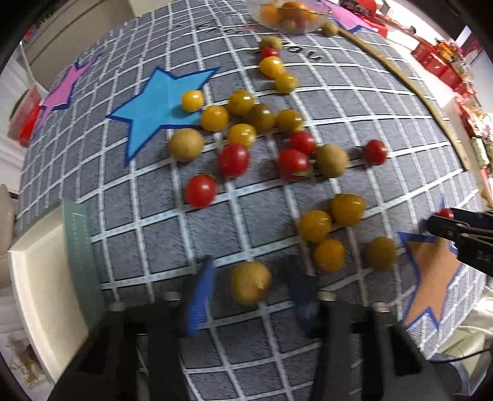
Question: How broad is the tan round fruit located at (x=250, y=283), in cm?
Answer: 2.3

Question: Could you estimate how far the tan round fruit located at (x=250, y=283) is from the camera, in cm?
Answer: 10.0

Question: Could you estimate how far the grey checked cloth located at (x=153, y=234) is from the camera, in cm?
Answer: 12.9

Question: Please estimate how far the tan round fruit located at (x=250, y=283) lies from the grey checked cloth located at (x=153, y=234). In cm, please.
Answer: 8.1

